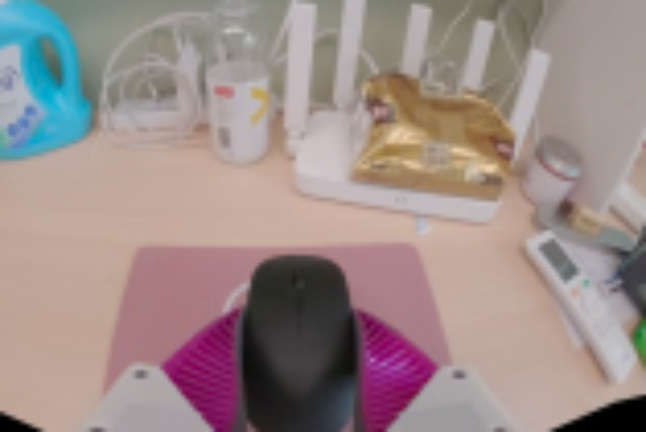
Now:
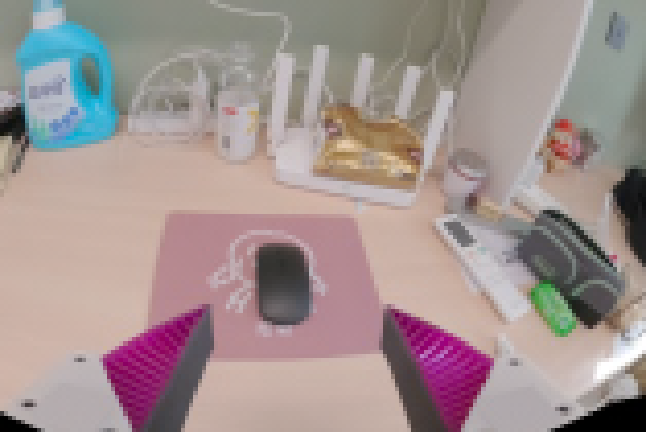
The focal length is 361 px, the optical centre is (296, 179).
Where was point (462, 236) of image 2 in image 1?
[562, 263]
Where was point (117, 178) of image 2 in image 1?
[80, 196]
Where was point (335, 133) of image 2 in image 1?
[383, 118]
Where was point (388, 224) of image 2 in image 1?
[464, 251]
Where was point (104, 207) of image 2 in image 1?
[58, 239]
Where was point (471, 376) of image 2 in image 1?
on the gripper
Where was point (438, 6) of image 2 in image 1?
out of view
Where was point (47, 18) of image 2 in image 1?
out of view
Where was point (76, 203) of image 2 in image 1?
[27, 232]
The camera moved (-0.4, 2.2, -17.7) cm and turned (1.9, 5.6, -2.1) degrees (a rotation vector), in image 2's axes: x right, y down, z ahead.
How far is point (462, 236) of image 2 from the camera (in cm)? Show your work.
Match in image 1: (562, 263)
Lens distortion: too large to triangulate
Depth by eye ≈ 47.7 cm
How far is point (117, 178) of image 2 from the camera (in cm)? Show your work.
Match in image 1: (80, 196)
Lens distortion: too large to triangulate
Depth by eye ≈ 50.6 cm
